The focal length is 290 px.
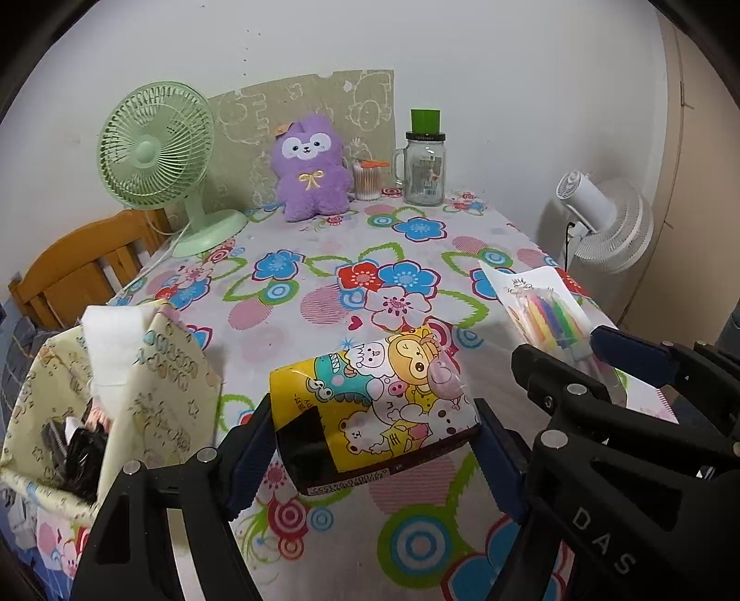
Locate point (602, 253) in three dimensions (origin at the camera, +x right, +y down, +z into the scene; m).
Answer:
(0.560, -0.170, 0.511)

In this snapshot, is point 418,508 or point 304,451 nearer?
point 304,451

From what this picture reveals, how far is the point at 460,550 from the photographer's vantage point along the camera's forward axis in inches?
4.89

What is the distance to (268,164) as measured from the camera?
0.515 meters

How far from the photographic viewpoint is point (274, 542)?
132 mm

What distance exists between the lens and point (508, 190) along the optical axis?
631 millimetres

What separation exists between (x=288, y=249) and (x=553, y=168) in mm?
731

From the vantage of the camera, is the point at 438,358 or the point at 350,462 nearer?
the point at 350,462

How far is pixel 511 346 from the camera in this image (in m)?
0.240

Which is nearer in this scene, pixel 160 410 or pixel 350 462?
pixel 350 462

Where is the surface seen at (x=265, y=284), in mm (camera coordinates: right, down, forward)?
(-134, -49, 335)

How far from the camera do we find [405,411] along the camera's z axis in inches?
3.99

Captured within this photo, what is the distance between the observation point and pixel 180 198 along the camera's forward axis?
356 millimetres

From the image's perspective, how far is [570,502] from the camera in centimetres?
4.1

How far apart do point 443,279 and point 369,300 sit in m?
0.092

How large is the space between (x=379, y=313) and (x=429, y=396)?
0.182 meters

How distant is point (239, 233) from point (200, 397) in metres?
0.382

